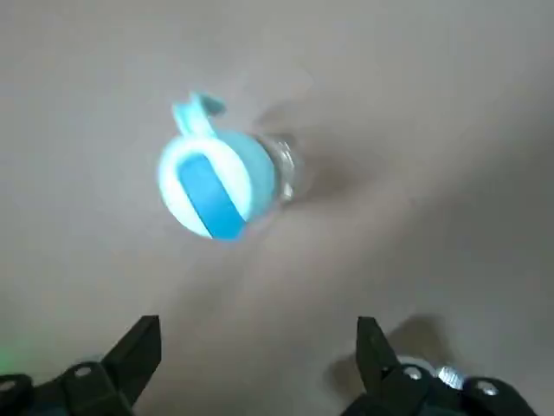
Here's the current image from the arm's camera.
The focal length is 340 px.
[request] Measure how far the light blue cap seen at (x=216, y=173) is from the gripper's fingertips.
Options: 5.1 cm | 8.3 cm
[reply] 8.3 cm
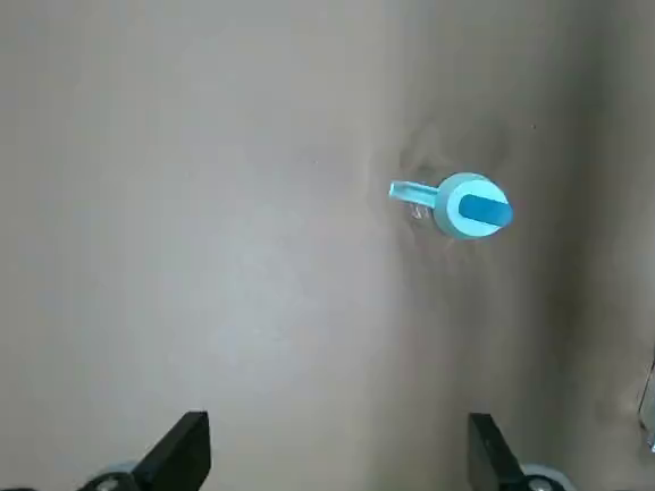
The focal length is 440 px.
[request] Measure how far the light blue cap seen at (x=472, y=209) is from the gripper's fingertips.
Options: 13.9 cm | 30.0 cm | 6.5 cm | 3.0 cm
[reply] 30.0 cm
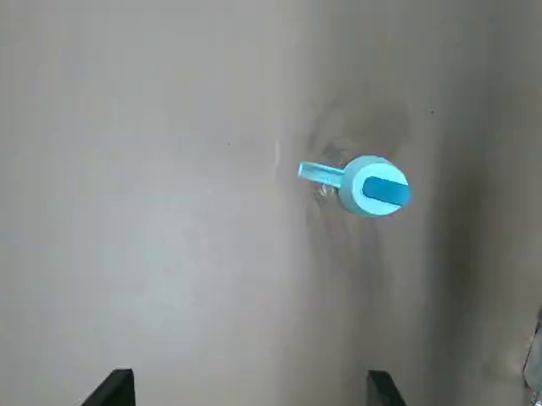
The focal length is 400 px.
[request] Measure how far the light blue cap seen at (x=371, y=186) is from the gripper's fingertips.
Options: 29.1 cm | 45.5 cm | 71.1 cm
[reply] 29.1 cm
